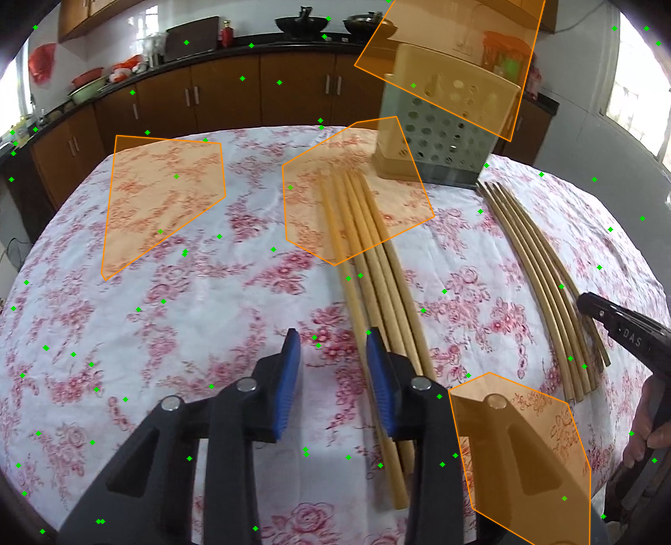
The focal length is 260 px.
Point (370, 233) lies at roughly 18.6 cm from the camera.
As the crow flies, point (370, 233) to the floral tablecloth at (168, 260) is 15.1 cm.
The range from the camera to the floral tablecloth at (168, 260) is 16.0 cm.
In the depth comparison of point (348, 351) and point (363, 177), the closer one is point (348, 351).
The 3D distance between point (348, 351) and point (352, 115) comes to 138.1 cm.
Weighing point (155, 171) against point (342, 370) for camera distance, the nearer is point (342, 370).
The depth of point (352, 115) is 118.8 cm.
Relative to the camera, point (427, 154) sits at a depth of 23.0 cm.
